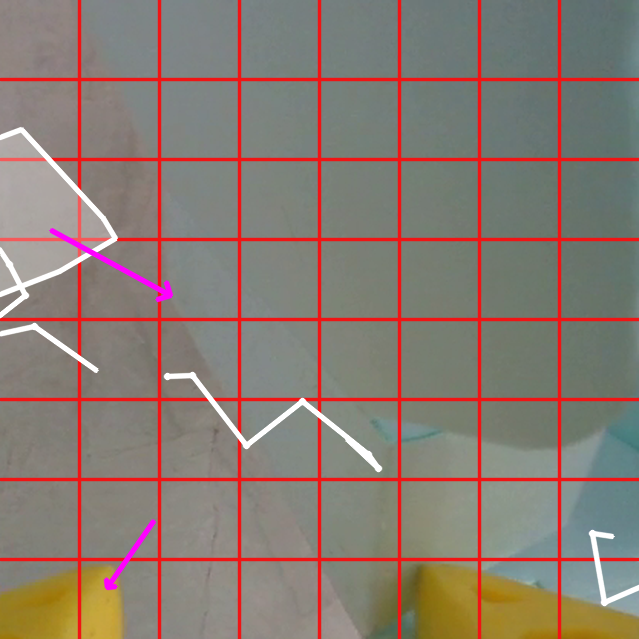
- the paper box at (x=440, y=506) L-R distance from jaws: Right 25 mm
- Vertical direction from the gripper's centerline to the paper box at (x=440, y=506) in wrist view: Up
